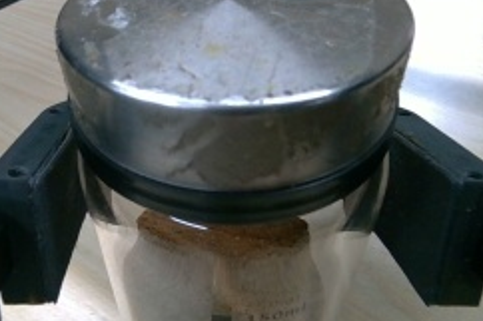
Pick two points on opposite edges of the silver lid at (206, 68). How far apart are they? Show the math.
True size: about 4.1 cm
Edges: (62, 68), (402, 68)
Size in pixels = 402 - 62 = 340 px
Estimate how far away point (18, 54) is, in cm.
31.0
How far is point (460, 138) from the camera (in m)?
0.227
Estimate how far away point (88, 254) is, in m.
0.181
